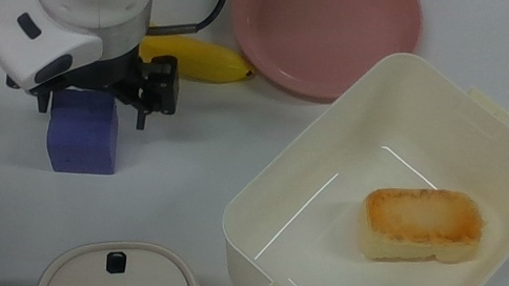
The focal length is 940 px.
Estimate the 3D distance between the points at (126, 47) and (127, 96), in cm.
10.8
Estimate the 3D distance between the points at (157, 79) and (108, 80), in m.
0.058
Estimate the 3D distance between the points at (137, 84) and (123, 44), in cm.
12.7
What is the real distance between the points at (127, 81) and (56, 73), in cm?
11.6
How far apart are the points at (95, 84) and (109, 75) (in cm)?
1.7
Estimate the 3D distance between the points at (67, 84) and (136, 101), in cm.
6.2
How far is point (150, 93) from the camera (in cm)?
84.3
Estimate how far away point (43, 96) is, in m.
0.850
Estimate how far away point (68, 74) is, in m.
0.753
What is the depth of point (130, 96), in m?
0.818
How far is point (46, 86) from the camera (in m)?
0.816
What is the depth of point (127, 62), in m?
0.753
